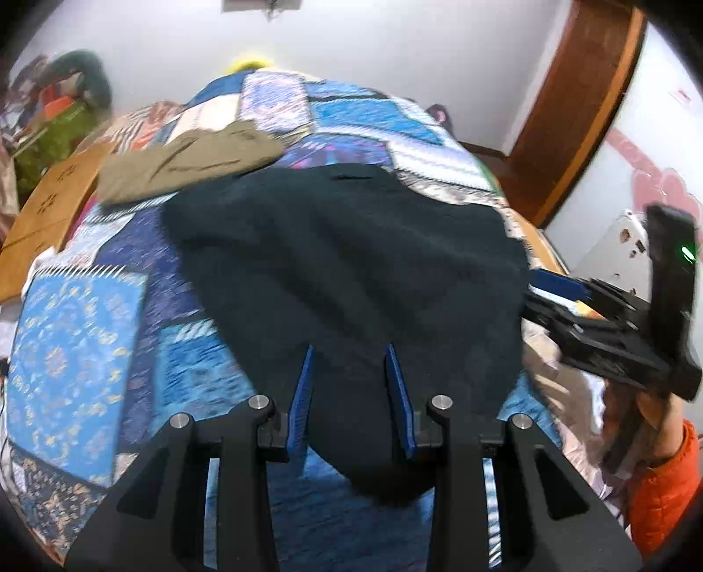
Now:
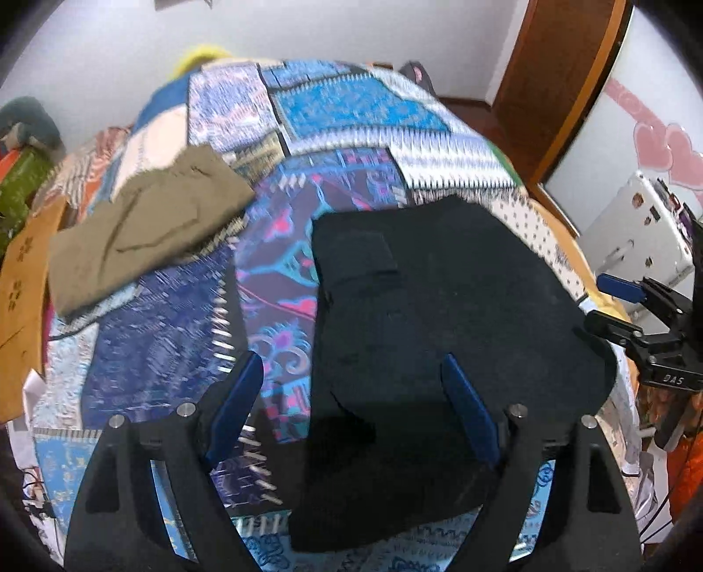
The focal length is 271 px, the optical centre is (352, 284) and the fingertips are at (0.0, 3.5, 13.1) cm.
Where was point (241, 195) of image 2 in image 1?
[275, 151]
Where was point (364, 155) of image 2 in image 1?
[368, 142]
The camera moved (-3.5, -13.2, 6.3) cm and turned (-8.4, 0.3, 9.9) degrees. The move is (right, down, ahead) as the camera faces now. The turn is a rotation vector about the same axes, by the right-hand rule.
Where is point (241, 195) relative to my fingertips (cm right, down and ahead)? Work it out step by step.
In image 1: (275, 151)
Lens distortion: too large to triangulate
Depth ~ 26.6 cm
Right of the camera ~ -12.1 cm
Down from the camera ~ -9.6 cm
From the fingertips = (right, down, depth) - fingertips = (-12.1, -9.6, 26.6) - (0.0, 3.5, 13.1) = (-12.1, -13.1, 13.5) cm
Between the fingers? no
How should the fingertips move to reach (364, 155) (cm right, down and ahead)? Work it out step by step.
In image 1: (368, 142)
Lens distortion: too large to triangulate
Depth ~ 29.6 cm
Right of the camera ~ 1.4 cm
Down from the camera ~ -15.3 cm
From the fingertips = (right, down, depth) - fingertips = (1.4, -15.3, 29.6) - (0.0, 3.5, 13.1) = (1.4, -18.8, 16.5) cm
Between the fingers? no
